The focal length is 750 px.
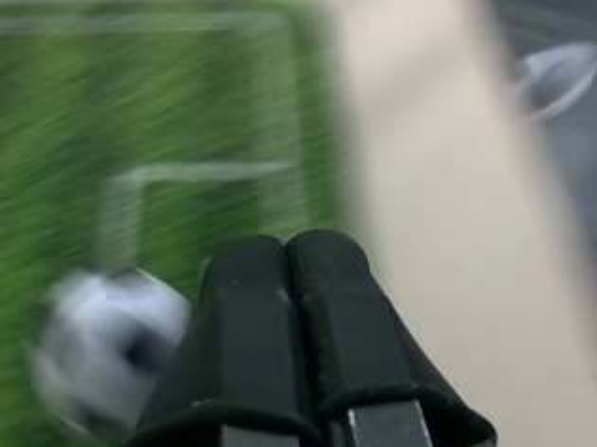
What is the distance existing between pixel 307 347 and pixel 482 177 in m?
0.081

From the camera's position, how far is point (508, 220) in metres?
0.138

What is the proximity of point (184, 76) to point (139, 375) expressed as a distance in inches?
3.22

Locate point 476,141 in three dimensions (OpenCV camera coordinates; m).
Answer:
(0.035, -0.016, 0.151)

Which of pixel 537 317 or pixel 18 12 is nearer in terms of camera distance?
pixel 537 317

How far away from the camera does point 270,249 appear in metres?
0.098

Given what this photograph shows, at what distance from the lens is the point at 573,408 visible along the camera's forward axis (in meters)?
0.114

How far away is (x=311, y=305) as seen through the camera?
80 millimetres

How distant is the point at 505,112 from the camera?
15.7 centimetres

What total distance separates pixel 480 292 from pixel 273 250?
45 mm

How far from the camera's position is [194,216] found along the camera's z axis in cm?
13.6

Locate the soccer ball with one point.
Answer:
(105, 347)

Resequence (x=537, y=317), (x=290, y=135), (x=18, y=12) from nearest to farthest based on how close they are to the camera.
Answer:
1. (x=537, y=317)
2. (x=290, y=135)
3. (x=18, y=12)

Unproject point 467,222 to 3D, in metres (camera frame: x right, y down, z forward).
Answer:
(0.030, 0.000, 0.137)

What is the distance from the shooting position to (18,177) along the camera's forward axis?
144 mm

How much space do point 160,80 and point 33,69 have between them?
31 mm

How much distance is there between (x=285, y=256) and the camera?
0.322 ft

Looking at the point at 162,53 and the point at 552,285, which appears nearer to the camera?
the point at 552,285
